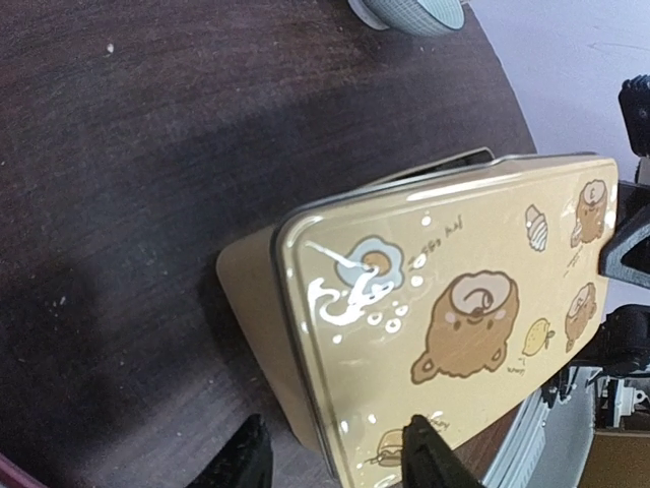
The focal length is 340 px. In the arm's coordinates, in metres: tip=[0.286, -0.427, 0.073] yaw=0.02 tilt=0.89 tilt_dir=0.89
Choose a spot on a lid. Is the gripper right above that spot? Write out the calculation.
Lid: pixel (441, 294)
Going straight down, the gripper lands at: (321, 425)
Gap right in the image ≈ 0.031 m
Gap up in the image ≈ 0.042 m
Image right, in the arm's axes = (cos(yaw), sin(yaw)) = (cos(0.02), sin(0.02)) = (1.000, 0.020)
Image up, in the arm's axes = (-sin(yaw), cos(yaw)) = (-0.020, 1.000)
Move = gap right × image right + gap up × image up = 0.031 × (1.000, 0.020) + 0.042 × (-0.020, 1.000) = (0.030, 0.043) m
Target = tip + move = (0.286, -0.427) + (0.030, 0.043) = (0.316, -0.384) m
Length of the move = √(0.030² + 0.043²) = 0.052 m
Lined up (within 0.02 m)? 0.052 ≥ 0.02, so no
